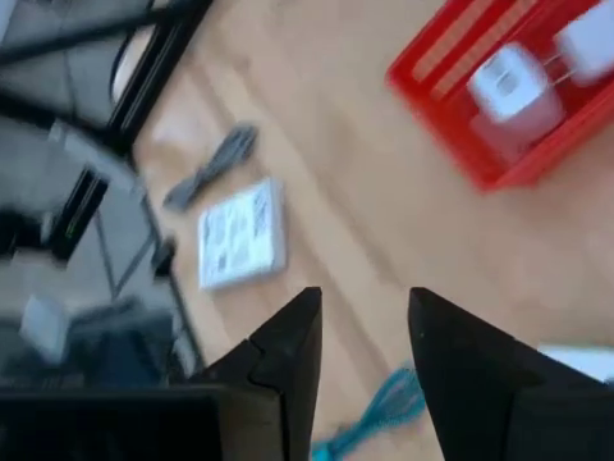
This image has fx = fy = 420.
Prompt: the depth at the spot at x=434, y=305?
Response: It's 9.0 centimeters away.

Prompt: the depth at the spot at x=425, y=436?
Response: It's 27.0 centimeters away.

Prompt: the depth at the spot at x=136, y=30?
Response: It's 55.1 centimeters away.

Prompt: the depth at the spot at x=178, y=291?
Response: It's 50.1 centimeters away.

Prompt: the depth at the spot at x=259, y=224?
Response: It's 39.3 centimeters away.

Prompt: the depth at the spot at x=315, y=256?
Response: It's 36.2 centimeters away.

